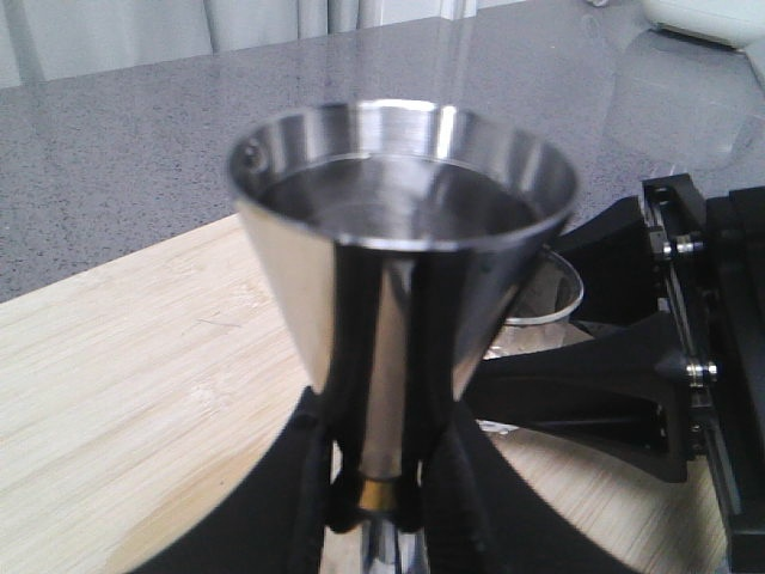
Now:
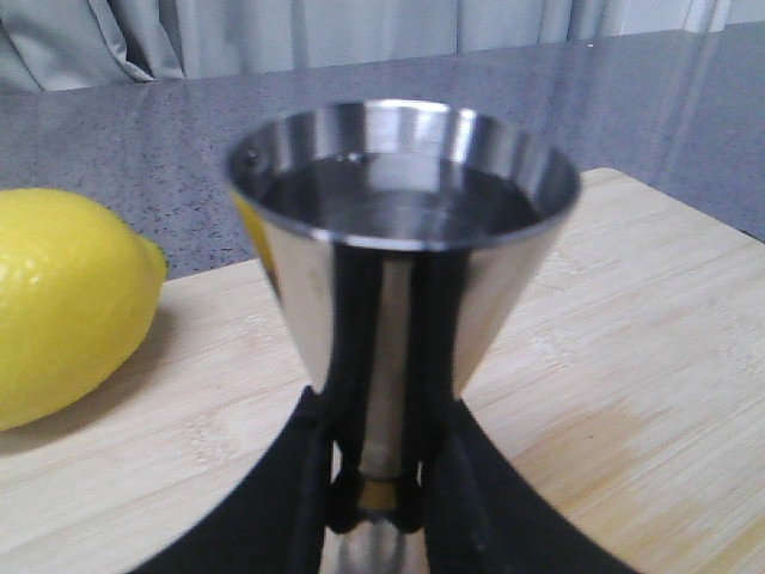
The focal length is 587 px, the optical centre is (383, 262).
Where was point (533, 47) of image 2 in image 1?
[294, 43]
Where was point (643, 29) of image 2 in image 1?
[403, 17]
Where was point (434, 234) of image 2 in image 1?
moved
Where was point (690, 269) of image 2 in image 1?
hidden
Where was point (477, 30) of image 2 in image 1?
[232, 27]
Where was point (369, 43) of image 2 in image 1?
[110, 47]
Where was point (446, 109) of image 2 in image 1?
moved
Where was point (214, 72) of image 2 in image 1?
out of view
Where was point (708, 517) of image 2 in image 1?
hidden
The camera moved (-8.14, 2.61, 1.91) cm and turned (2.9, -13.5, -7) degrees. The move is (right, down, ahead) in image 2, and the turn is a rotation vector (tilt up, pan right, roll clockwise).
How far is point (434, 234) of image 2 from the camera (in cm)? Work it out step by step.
In image 1: it moved, so can't triangulate
Depth ≈ 9.3 cm
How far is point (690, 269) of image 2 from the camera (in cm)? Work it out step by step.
In image 1: hidden, so can't triangulate
Depth ≈ 27.1 cm
